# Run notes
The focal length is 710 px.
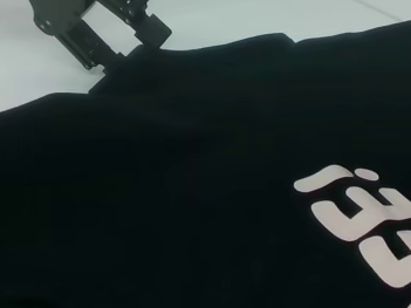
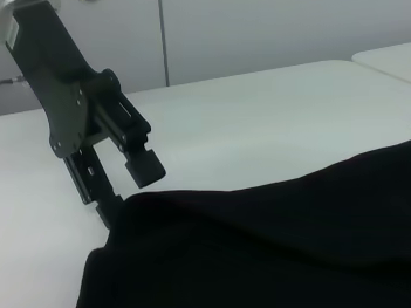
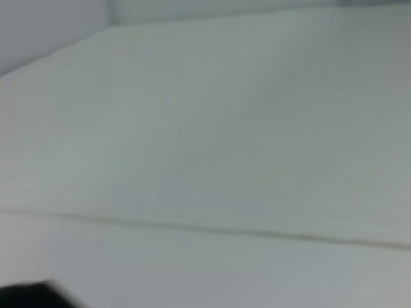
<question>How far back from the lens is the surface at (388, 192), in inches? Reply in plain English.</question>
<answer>It's roughly 17.7 inches from the lens.</answer>
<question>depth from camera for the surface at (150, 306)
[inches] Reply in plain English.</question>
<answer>15.3 inches or so.</answer>
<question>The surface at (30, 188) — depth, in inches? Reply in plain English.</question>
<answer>I'd say 23.3 inches.</answer>
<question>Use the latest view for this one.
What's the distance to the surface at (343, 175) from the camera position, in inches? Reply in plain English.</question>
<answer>I'd estimate 19.2 inches.</answer>
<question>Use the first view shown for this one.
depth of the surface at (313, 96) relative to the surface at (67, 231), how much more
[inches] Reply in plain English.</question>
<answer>by 4.7 inches</answer>
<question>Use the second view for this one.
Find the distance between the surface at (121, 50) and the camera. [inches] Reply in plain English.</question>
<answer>Maybe 33.2 inches.</answer>
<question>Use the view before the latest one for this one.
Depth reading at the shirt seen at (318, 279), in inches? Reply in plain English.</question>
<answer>The shirt seen at (318, 279) sits about 16.0 inches away.</answer>
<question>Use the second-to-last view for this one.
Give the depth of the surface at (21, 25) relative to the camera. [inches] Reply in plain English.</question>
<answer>Around 17.3 inches.</answer>
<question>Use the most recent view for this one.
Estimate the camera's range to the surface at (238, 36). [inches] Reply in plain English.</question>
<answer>Looks like 38.0 inches.</answer>
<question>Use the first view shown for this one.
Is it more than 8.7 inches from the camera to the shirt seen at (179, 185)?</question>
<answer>Yes</answer>
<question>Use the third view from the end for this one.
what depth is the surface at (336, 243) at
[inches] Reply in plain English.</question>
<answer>I'd say 14.0 inches.</answer>
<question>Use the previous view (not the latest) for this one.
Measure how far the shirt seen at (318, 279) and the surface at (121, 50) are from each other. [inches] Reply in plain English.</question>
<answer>Roughly 19.9 inches.</answer>
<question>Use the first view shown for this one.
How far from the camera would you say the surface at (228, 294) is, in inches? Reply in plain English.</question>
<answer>The depth is 12.8 inches.</answer>
